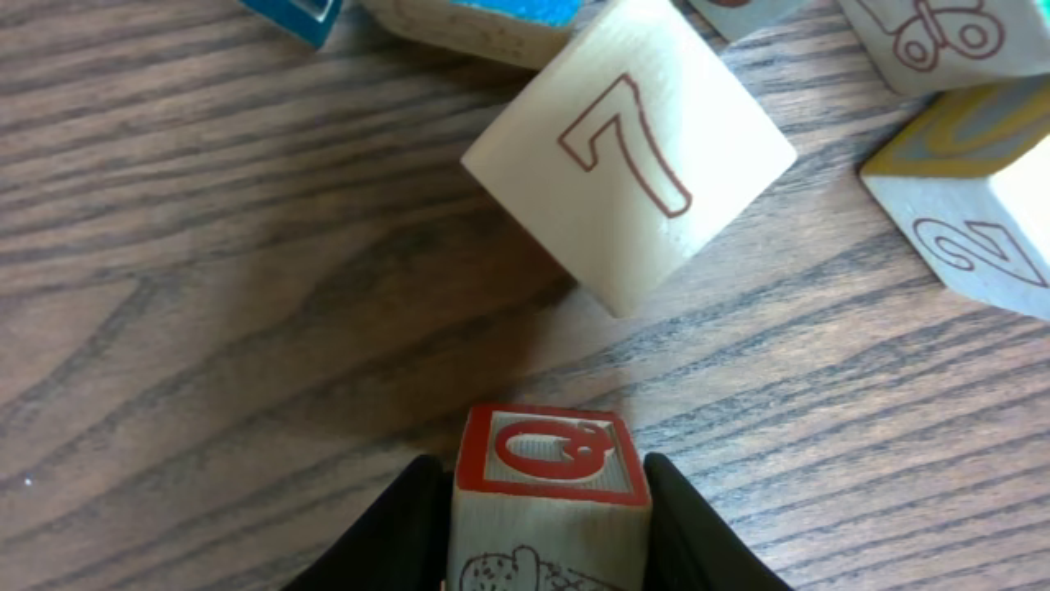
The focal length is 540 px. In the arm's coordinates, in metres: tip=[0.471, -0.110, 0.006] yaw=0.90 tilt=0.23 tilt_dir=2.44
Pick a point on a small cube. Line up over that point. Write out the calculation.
Small cube: pixel (552, 506)
Spot straight below the gripper: (521, 485)
Offset right in the image ≈ 0.004 m
Offset up in the image ≈ 0.011 m (measured in the arm's xy plane; from this camera angle, the point appears below the landing spot)
Image right, in the arm's axes = (cos(yaw), sin(yaw)) = (cos(0.90), sin(0.90)) = (0.622, 0.783)
Image up, in the arm's axes = (-sin(yaw), cos(yaw)) = (-0.783, 0.622)
Move = offset right × image right + offset up × image up = 0.004 × (0.622, 0.783) + 0.011 × (-0.783, 0.622) = (-0.006, 0.010) m
Target = tip + move = (0.471, -0.110) + (-0.006, 0.010) = (0.465, -0.100) m
Length of the move = √((-0.006)² + 0.010²) = 0.012 m
Lined up before moving (within 0.02 m)? 0.012 < 0.02, so yes
